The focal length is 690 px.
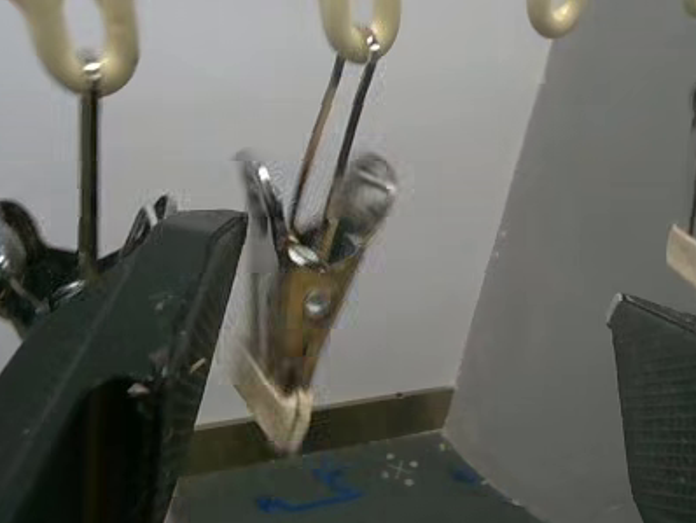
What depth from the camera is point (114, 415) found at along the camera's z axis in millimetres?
66

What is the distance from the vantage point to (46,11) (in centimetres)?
10.3

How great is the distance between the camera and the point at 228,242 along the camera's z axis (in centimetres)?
9.0

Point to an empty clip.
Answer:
(296, 298)

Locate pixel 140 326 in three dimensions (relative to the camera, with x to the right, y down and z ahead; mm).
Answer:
(-21, 6, 70)

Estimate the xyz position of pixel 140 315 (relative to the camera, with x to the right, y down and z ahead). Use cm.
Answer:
(-2.1, 0.6, 7.2)

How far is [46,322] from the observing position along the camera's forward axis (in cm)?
7.2

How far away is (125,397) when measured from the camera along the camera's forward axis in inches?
2.57

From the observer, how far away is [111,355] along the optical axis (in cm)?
6.7

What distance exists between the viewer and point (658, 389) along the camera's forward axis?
0.09m

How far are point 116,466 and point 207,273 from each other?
0.02m

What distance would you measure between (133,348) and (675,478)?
6.5 centimetres

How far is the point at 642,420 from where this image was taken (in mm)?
93
